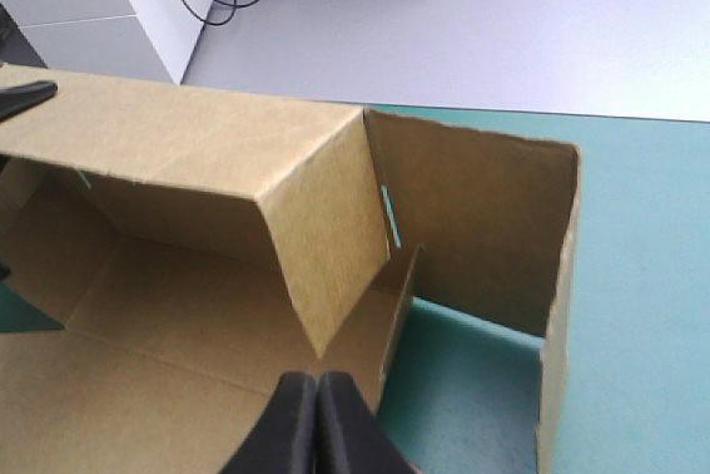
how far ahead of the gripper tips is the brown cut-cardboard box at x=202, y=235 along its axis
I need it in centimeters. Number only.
37.6
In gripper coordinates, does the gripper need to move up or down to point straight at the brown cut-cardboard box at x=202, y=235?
down
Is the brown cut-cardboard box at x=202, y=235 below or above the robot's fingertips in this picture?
above
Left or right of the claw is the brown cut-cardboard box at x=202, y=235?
left
